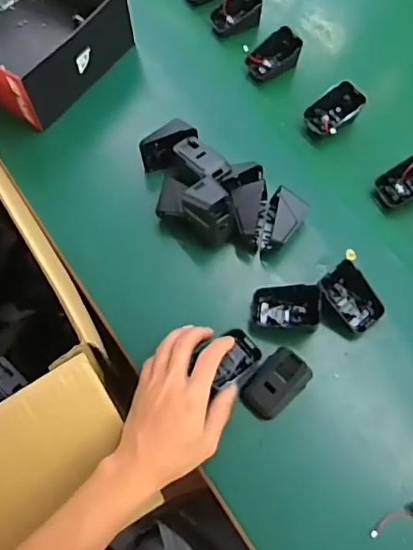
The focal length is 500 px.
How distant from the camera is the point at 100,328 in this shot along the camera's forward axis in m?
0.539

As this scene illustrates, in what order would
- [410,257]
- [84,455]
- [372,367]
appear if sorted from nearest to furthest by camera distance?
[84,455]
[372,367]
[410,257]

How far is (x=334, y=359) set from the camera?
0.516 metres

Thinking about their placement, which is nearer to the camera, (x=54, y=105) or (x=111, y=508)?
(x=111, y=508)

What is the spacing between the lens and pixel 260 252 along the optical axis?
0.563 m

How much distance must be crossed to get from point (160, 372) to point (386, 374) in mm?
225

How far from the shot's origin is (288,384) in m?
0.478

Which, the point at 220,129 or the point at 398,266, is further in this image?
the point at 220,129

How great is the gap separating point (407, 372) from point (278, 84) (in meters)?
0.405

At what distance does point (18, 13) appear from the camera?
2.344ft

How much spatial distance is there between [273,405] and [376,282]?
7.22 inches

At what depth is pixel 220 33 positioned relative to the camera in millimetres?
694

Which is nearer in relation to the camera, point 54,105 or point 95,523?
point 95,523

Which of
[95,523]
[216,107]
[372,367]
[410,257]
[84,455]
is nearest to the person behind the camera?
[95,523]

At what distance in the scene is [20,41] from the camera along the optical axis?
0.700m

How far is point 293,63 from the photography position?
0.665 meters

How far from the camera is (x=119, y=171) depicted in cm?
69.8

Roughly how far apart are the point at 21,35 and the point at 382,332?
62.0 cm

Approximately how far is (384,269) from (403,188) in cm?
10.3

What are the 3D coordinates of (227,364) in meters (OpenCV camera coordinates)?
(0.021, 0.090, 0.510)

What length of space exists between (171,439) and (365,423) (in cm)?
19.1

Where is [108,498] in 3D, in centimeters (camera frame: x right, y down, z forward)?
(-8.1, 18.4, 40.9)

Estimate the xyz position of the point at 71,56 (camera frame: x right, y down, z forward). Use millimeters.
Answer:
(-163, -264, 603)
